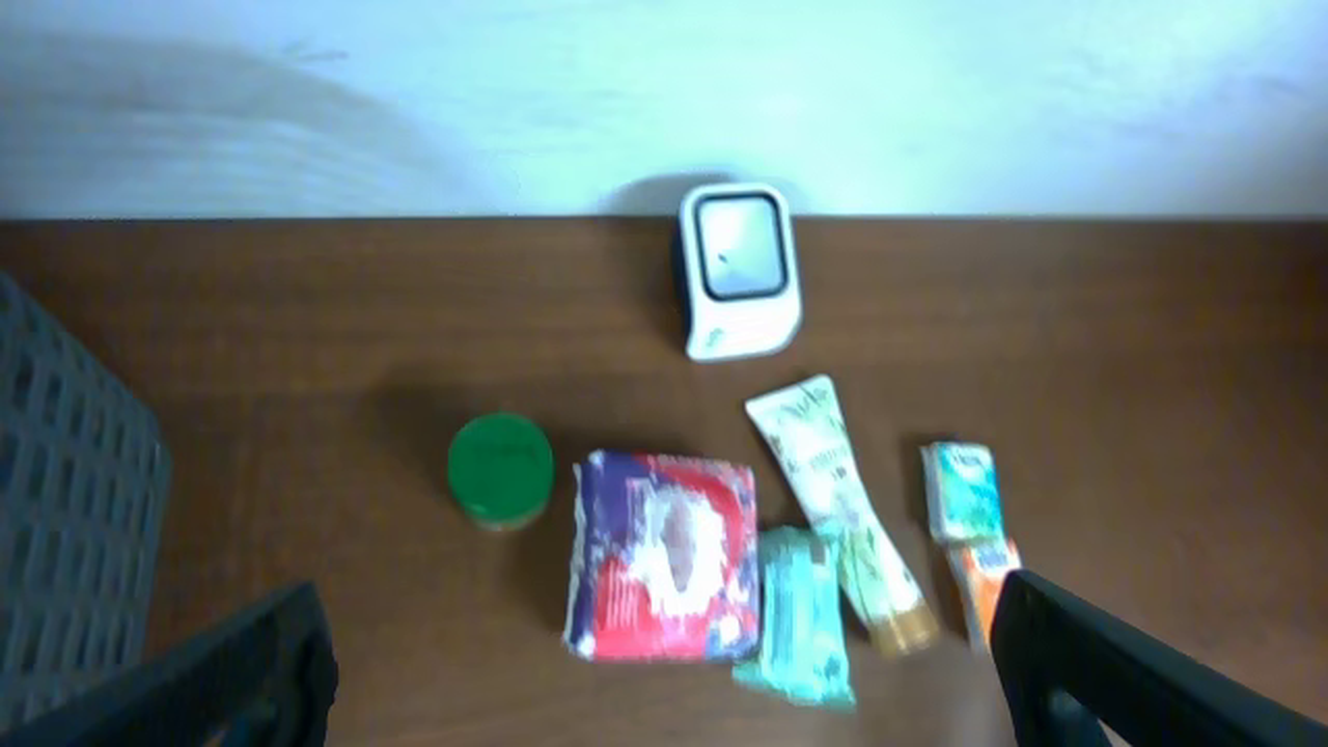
**Question:** I'm about to grab the green-lidded jar at pixel (x=501, y=455). How wide is it? Measure in cm. Format: JSON
**Answer:** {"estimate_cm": 6.4}

**Question:** Kindly provide the distance between the tube at pixel (x=795, y=413) and the green-lidded jar at pixel (x=501, y=455). Measure in cm. Format: JSON
**Answer:** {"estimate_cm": 24.1}

